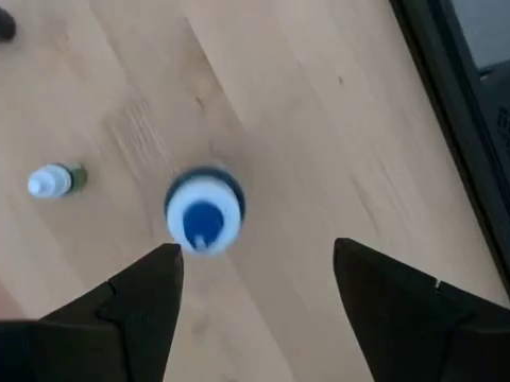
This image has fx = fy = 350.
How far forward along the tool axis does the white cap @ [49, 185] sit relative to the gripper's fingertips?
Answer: 7.5 cm
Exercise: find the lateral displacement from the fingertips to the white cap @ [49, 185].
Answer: Left by 10.3 cm
